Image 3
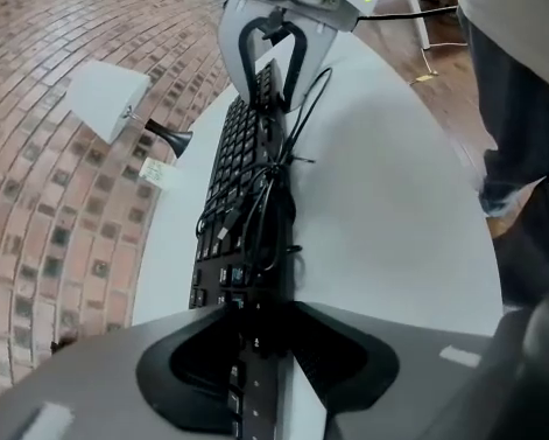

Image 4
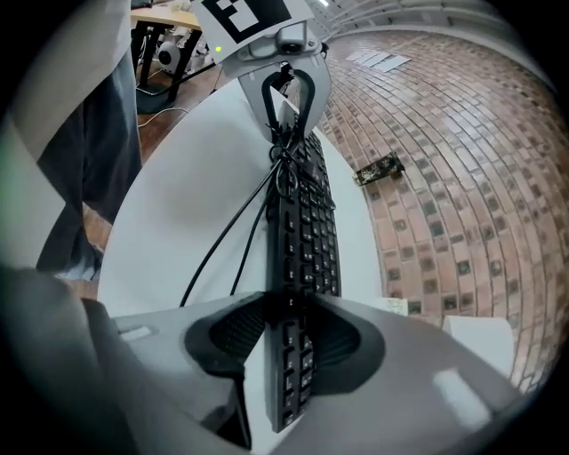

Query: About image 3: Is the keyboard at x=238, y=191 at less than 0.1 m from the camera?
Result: No.
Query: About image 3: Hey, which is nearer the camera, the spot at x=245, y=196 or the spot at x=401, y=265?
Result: The spot at x=401, y=265.
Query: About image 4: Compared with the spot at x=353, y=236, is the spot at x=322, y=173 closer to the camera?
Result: Yes.
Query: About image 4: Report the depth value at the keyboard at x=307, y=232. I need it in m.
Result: 0.137 m.
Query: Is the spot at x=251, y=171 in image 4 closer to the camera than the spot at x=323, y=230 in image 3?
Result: No.
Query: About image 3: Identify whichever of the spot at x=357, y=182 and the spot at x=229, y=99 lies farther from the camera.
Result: The spot at x=229, y=99.
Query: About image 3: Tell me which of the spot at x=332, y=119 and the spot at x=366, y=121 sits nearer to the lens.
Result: The spot at x=366, y=121.
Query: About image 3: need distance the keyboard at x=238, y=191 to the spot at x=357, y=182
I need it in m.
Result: 0.093 m.
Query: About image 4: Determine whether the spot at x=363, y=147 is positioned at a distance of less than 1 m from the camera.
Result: Yes.
